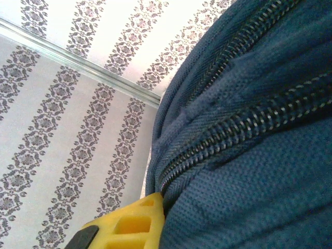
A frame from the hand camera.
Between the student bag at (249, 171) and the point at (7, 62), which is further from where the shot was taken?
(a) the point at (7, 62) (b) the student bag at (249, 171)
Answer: a
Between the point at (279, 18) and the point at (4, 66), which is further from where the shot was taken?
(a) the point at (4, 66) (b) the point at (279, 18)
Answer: a
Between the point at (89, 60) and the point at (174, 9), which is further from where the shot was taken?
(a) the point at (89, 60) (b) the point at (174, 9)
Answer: a
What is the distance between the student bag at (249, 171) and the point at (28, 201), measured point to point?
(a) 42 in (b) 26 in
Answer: b
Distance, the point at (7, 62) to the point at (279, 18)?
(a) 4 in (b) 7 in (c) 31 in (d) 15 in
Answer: c
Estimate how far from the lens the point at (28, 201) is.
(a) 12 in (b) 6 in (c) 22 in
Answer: c
